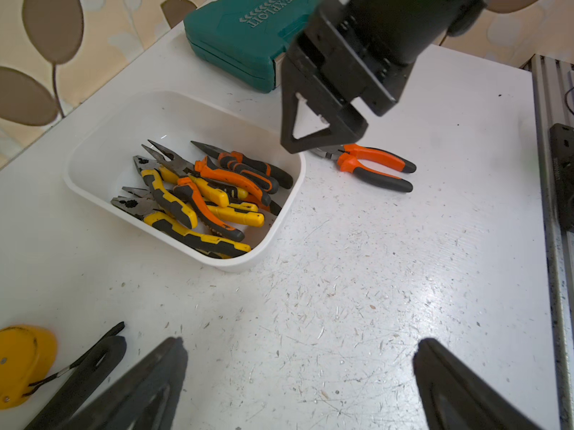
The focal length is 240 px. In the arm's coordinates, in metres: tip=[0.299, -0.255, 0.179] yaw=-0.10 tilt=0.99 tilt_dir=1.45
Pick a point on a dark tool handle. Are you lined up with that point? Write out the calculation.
Dark tool handle: pixel (349, 163)
Where the gripper would land if lowered straight down: (298, 356)
Error right in the picture: about 0.070 m
Error up in the picture: about 0.218 m
Picture right, in the arm's axes = (cos(yaw), sin(yaw)) = (cos(-0.10), sin(-0.10)) = (0.995, -0.100)
Picture up, in the arm's axes = (-sin(yaw), cos(yaw)) = (0.100, 0.995)
Move = error right * picture right + error up * picture up = 0.070 * (0.995, -0.100) + 0.218 * (0.100, 0.995) = (0.091, 0.210) m
Target = tip + move = (0.299, -0.255) + (0.091, 0.210) = (0.390, -0.045) m
Length of the move = sqrt(0.091^2 + 0.210^2) = 0.229 m
Lined up (within 0.02 m)? 0.229 >= 0.02, so no
